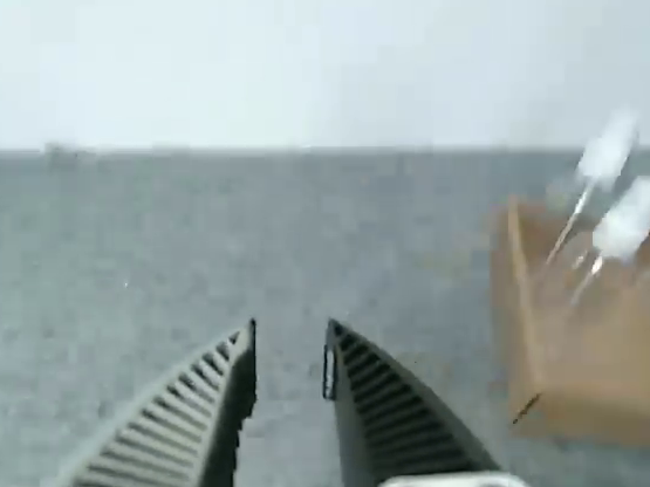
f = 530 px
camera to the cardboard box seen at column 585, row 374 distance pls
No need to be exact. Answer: 34 cm
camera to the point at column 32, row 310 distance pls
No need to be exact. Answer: 37 cm
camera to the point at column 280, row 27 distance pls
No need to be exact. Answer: 43 cm
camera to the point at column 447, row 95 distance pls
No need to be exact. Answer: 49 cm
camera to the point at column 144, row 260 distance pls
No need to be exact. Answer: 41 cm
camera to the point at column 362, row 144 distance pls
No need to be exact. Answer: 52 cm
